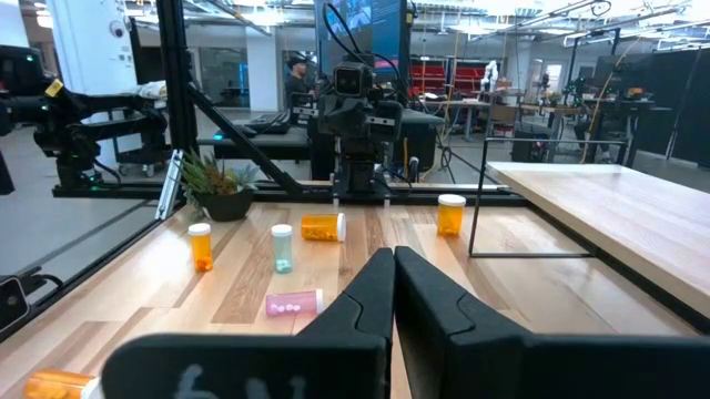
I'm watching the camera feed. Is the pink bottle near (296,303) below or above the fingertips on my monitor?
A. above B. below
B.
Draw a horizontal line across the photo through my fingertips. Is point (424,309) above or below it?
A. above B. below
B.
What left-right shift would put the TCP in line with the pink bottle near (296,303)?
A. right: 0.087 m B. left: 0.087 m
B.
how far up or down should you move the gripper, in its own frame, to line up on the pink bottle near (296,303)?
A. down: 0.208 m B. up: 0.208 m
A.
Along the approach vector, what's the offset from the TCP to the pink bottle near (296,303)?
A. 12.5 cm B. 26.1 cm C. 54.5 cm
B.
